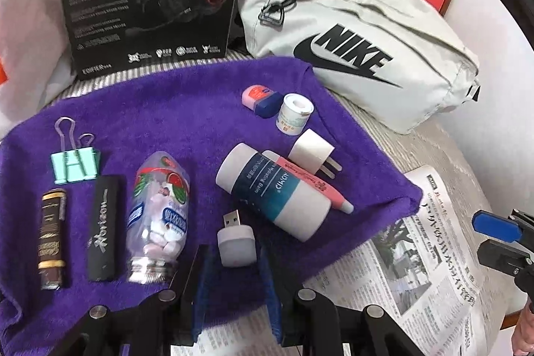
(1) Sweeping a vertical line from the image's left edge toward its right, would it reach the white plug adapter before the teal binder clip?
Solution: no
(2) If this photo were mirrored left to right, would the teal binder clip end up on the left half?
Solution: no
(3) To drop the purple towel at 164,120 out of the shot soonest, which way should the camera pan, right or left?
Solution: right
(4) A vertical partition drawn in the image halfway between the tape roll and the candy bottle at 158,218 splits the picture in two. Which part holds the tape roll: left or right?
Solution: right
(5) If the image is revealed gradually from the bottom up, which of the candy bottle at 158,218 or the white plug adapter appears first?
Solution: the candy bottle
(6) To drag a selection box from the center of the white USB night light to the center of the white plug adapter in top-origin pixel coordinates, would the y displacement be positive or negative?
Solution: negative
